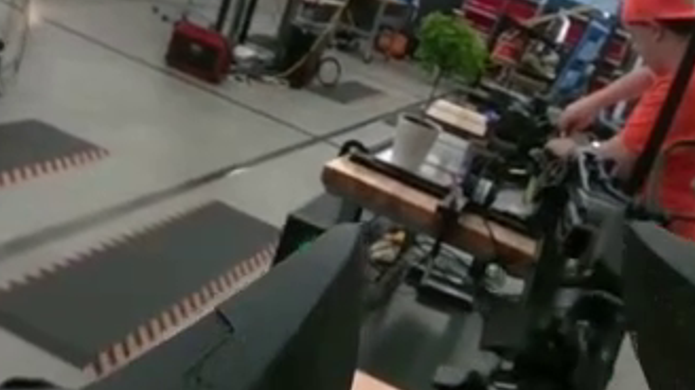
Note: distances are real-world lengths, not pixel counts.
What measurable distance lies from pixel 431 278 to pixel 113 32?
14.048 feet

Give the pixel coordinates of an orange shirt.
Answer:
[681, 130]

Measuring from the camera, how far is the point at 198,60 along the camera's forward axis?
18.726 feet

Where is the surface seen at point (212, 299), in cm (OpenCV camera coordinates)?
(-50.4, 39.8, 277.4)

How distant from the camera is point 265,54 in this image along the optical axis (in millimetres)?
6119

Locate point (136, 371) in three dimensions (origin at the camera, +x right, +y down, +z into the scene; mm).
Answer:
(-18, 16, 65)

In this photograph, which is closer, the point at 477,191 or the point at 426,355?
the point at 477,191

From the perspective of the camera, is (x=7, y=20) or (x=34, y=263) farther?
(x=7, y=20)

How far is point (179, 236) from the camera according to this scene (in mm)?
3172

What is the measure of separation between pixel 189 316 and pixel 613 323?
2.289m

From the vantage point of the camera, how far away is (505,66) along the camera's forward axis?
11.975 feet

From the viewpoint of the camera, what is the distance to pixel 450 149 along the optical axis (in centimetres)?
205.0

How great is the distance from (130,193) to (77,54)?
2.273 metres

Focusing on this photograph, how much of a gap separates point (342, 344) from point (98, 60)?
560.2 centimetres

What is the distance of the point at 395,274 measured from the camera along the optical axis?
109.98 inches

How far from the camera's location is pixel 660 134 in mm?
1626

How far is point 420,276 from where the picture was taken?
2.861 m

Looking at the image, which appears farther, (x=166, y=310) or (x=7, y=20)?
(x=7, y=20)
